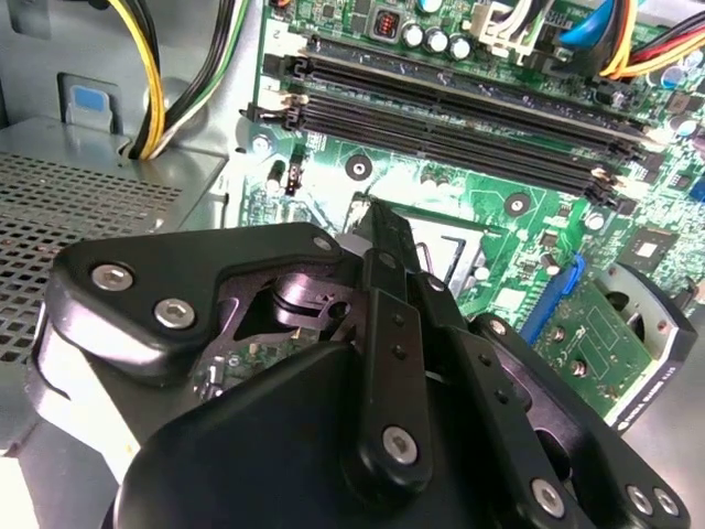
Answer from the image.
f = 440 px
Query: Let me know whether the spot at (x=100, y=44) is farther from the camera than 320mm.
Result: no
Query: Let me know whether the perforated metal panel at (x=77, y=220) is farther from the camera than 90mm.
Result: yes
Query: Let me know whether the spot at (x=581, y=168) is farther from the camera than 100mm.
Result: yes
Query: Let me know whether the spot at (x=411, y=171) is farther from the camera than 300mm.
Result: no
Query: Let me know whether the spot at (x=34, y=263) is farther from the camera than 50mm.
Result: yes
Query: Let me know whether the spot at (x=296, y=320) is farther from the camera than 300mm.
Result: no
